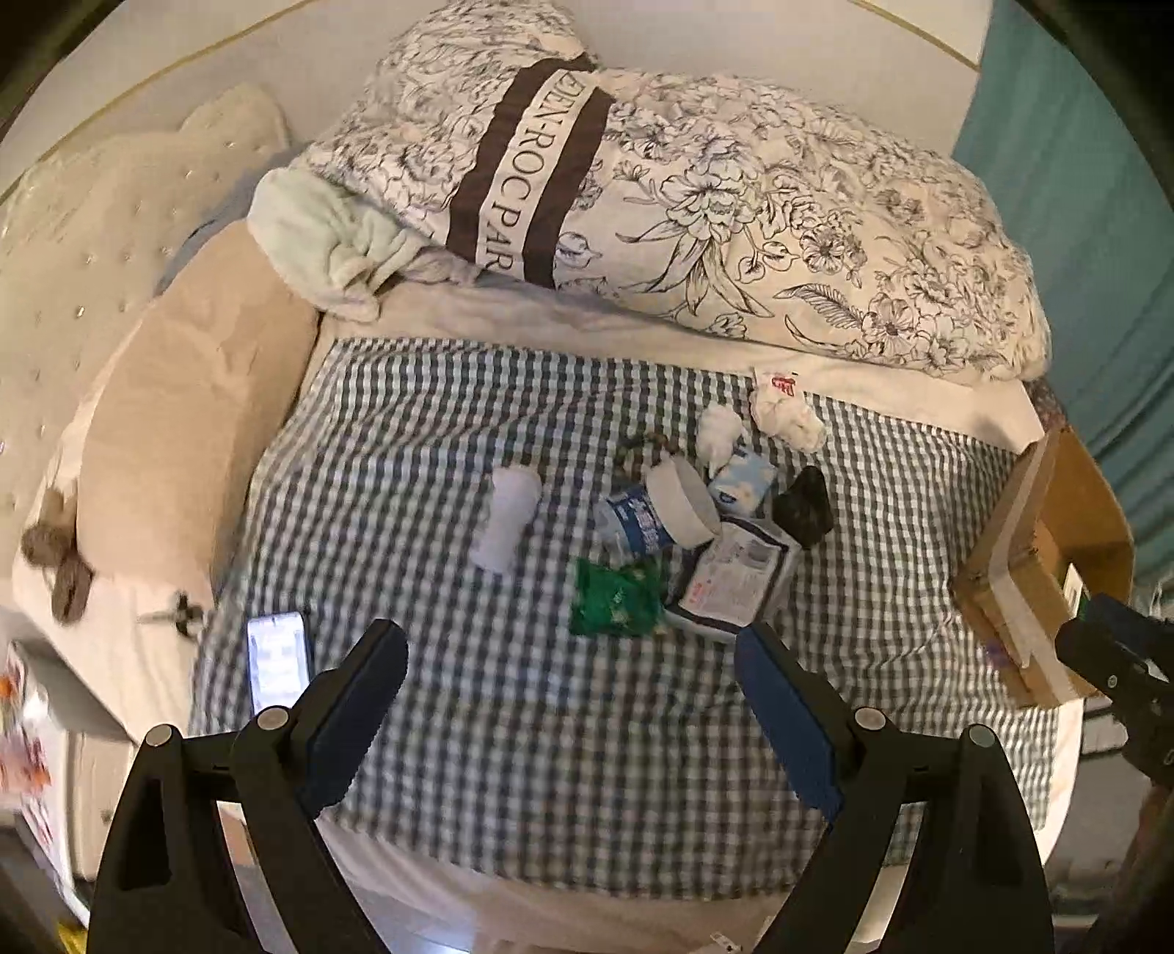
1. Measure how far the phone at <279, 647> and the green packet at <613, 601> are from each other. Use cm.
Somewhere around 29.3 cm.
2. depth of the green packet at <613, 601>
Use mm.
It's roughly 340 mm from the lens.
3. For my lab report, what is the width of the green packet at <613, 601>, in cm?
I'd say 6.7 cm.
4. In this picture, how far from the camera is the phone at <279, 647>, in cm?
Roughly 31.7 cm.
